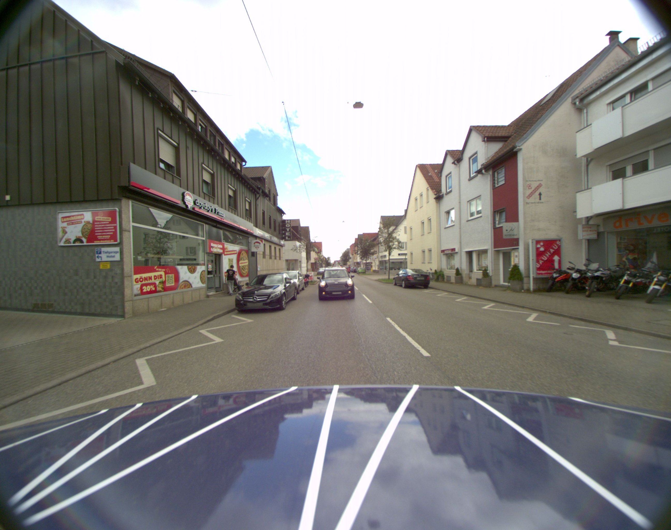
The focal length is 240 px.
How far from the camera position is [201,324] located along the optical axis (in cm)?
728

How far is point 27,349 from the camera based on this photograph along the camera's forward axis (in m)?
4.98

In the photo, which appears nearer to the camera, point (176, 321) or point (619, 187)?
point (176, 321)

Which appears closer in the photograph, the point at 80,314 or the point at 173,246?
the point at 80,314

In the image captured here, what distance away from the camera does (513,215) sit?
12.5 metres

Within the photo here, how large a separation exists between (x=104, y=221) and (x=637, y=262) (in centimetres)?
2124

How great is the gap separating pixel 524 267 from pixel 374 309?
8470mm

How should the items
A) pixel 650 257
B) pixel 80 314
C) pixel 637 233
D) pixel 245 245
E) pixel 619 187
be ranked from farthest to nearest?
pixel 245 245, pixel 637 233, pixel 650 257, pixel 619 187, pixel 80 314

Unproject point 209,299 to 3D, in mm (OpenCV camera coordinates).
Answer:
(-6405, 1582, 11847)

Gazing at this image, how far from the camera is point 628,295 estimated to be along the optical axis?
8.44m

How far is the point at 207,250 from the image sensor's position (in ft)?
38.6

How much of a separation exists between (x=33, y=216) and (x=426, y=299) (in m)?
15.1

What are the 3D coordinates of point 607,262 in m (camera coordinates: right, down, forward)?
(12.14, -0.22, 10.58)

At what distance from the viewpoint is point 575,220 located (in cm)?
1155

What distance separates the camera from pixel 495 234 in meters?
14.0

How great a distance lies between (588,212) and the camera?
10.2m

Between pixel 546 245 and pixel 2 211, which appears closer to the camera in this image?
pixel 2 211

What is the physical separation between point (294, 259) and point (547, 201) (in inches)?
1410

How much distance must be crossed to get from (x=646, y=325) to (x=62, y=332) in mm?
15239

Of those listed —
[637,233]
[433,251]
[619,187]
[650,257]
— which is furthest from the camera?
[433,251]

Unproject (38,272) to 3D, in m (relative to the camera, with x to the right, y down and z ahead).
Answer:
(-9.40, 0.16, 7.42)

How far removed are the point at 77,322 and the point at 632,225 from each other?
2027 centimetres

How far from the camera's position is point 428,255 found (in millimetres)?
23251
